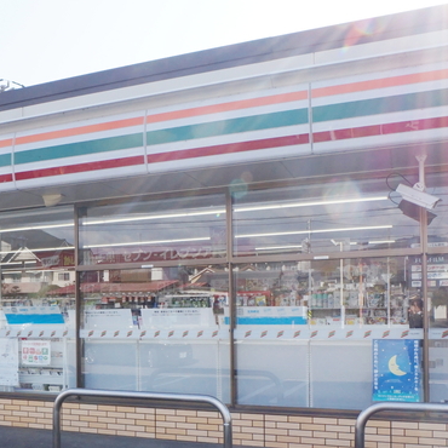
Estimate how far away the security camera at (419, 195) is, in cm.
468.9
